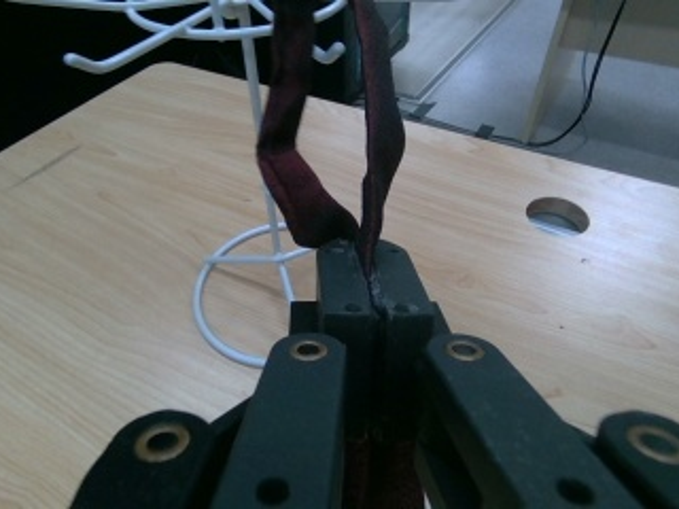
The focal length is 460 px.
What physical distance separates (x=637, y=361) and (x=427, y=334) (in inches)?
11.12

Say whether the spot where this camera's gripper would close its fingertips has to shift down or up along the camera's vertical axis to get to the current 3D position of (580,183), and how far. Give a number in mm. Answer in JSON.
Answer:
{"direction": "up", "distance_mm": 70}

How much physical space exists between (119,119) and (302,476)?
0.574 m

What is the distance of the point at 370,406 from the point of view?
87mm

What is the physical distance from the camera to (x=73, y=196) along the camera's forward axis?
43.4cm

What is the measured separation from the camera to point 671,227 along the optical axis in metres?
0.379

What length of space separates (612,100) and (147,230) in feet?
6.273

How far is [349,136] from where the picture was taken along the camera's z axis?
1.590 feet

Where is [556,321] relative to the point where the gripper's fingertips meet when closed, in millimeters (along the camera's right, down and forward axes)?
(144, 39, 208)

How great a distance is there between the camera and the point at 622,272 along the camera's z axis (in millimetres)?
349

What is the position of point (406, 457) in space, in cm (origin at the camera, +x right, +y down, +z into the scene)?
(1.3, 3.9, 9.0)

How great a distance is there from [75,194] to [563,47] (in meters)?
1.340

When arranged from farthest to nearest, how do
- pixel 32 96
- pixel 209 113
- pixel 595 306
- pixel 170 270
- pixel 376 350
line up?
pixel 32 96 > pixel 209 113 > pixel 170 270 > pixel 595 306 > pixel 376 350

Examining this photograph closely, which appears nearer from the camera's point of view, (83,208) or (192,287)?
(192,287)

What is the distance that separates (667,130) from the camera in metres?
1.636

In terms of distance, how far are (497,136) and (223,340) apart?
4.975ft

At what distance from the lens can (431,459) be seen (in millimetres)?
74

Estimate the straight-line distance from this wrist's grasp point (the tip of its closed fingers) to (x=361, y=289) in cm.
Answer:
2.3

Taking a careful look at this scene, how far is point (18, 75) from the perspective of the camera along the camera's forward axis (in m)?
0.810

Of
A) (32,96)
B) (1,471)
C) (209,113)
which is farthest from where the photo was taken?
(32,96)

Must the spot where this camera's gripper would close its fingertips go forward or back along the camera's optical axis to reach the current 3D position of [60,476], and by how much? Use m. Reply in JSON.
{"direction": "forward", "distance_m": 0.144}

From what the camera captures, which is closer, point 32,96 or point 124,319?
point 124,319

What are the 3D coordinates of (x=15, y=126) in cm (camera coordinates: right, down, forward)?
(-61.0, -24.2, 84.0)

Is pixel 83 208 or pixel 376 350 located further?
pixel 83 208

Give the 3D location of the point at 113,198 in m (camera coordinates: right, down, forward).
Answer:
(-0.215, -0.053, 0.428)

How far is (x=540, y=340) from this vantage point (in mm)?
311

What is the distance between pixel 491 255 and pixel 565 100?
5.207 feet
